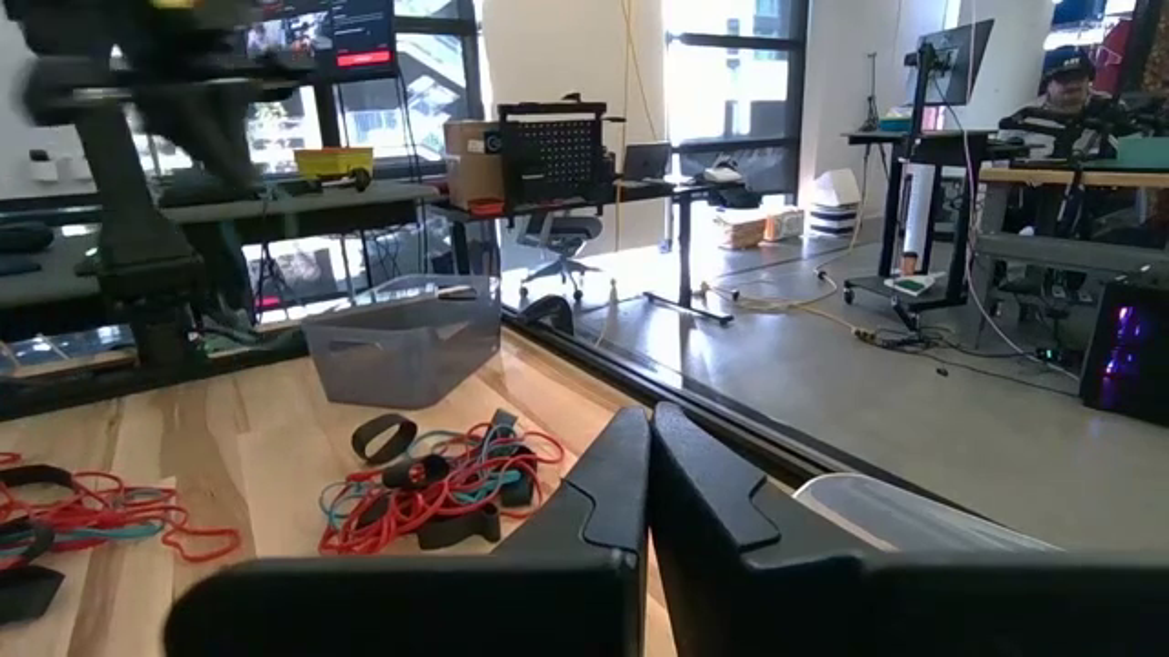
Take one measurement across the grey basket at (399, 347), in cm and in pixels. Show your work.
Real size ≈ 19.2 cm
Opposite edges: (307, 342), (497, 342)
Apparent size = 497 - 307 = 190 px
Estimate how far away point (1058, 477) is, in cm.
186.3
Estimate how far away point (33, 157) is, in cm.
216.8
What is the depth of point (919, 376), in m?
2.609
